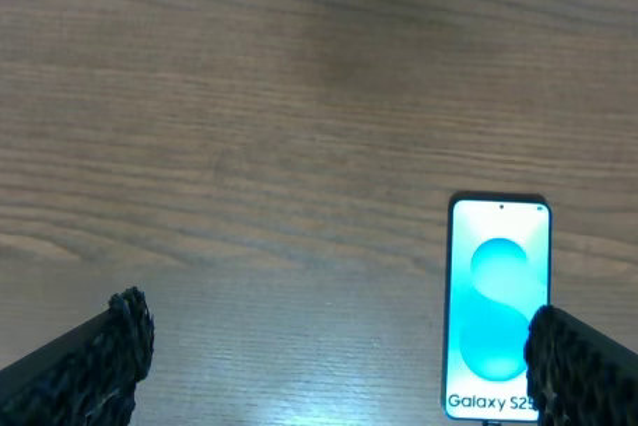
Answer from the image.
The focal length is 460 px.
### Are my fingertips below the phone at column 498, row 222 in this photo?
Yes.

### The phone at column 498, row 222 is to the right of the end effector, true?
Yes.

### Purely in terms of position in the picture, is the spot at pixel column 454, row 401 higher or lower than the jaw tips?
Lower.

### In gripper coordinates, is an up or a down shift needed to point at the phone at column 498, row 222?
Down.

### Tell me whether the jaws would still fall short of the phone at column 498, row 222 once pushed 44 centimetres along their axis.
No.

